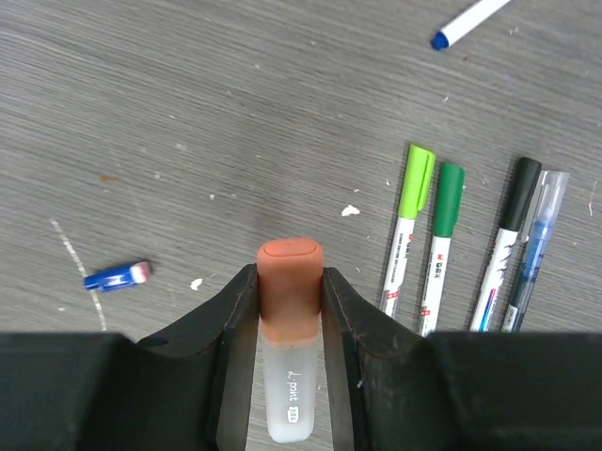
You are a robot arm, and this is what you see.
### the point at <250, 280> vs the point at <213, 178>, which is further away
point at <213, 178>

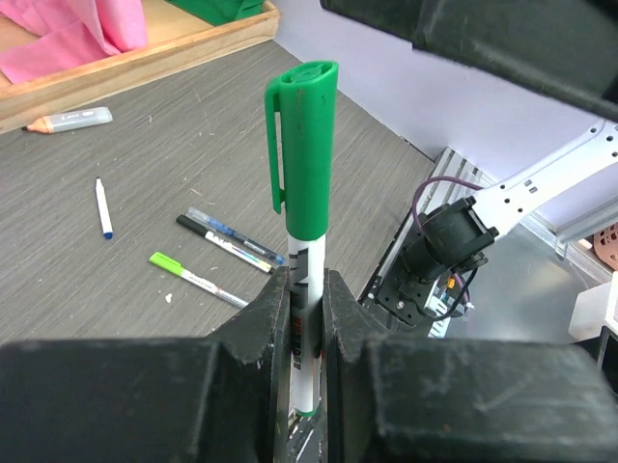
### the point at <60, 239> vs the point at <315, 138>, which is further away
point at <60, 239>

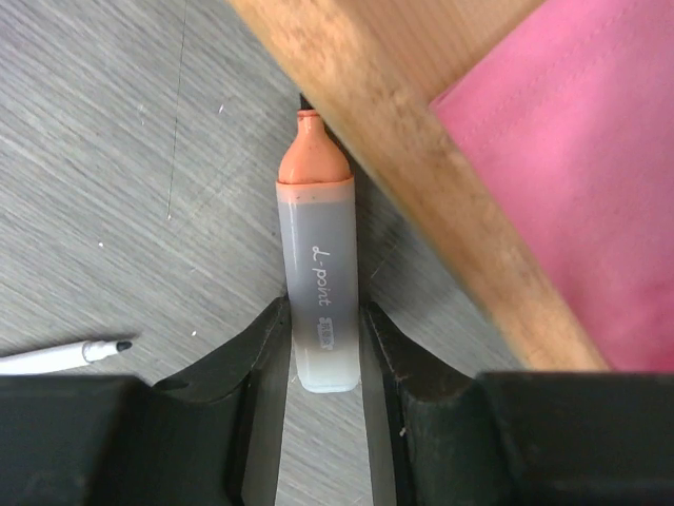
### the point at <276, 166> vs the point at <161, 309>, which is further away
point at <161, 309>

